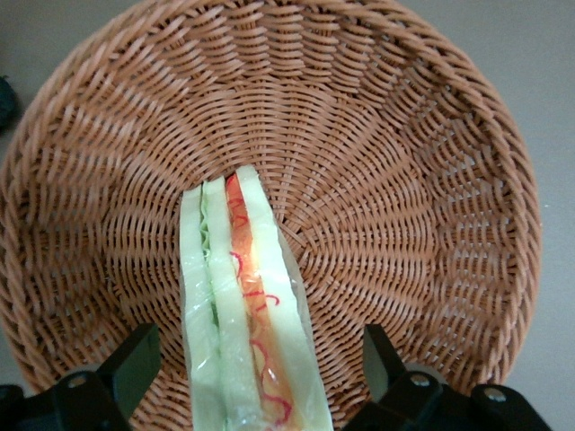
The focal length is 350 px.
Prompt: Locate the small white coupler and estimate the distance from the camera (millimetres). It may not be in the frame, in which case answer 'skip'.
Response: skip

Prompt: Which is farther from the spot the photo was taken from, point (465, 51) or the sandwich? It may not be in the frame, in which case answer 'skip'.
Response: point (465, 51)

Prompt: Work out how far the basket seen at (405, 179) is from the camera's viewpoint. [millimetres]
It may not be in the frame, in which case answer 'skip'.
Response: 223

Prompt: What's the depth to point (520, 164), in millimetres?
Response: 185

